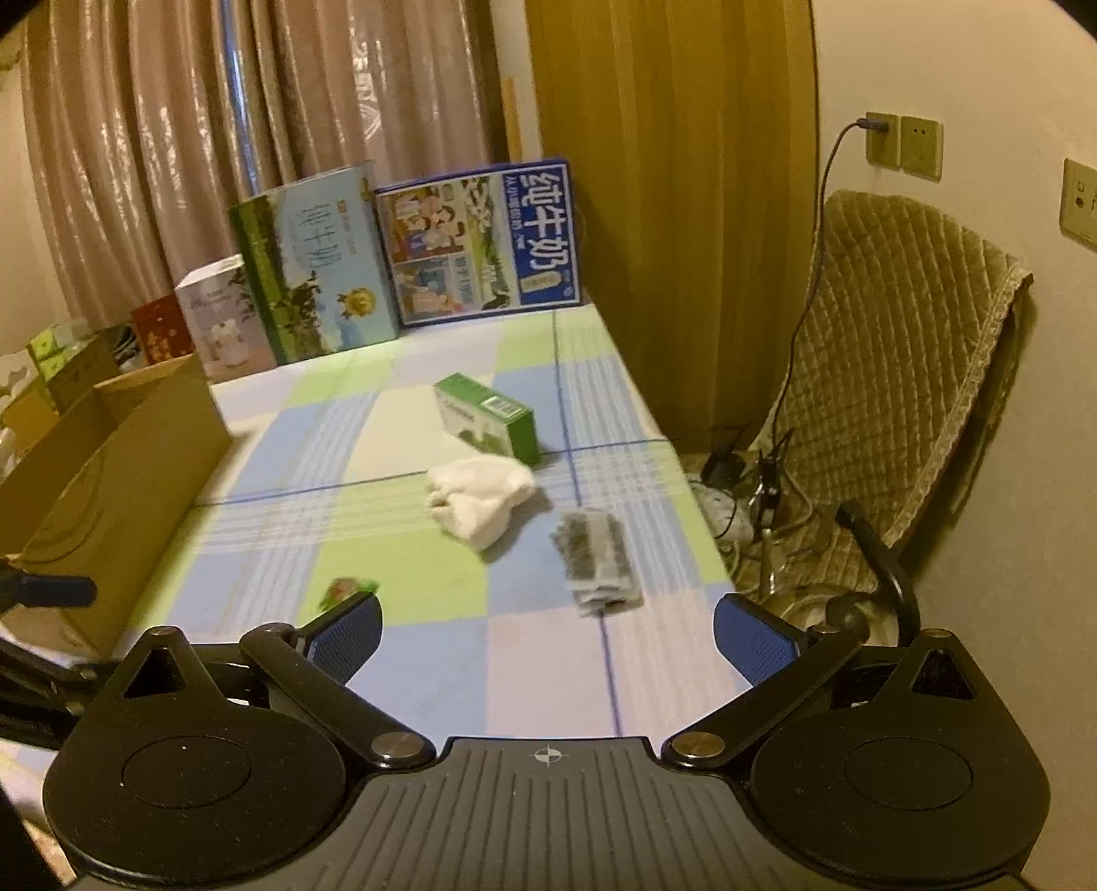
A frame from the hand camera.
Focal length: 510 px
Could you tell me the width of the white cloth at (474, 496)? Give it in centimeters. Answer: I'd estimate 6.8 cm.
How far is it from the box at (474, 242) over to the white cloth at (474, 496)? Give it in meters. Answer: roughly 0.471 m
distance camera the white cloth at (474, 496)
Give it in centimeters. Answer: 37.9 cm or so.
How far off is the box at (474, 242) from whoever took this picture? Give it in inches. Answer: Depth: 27.1 in.
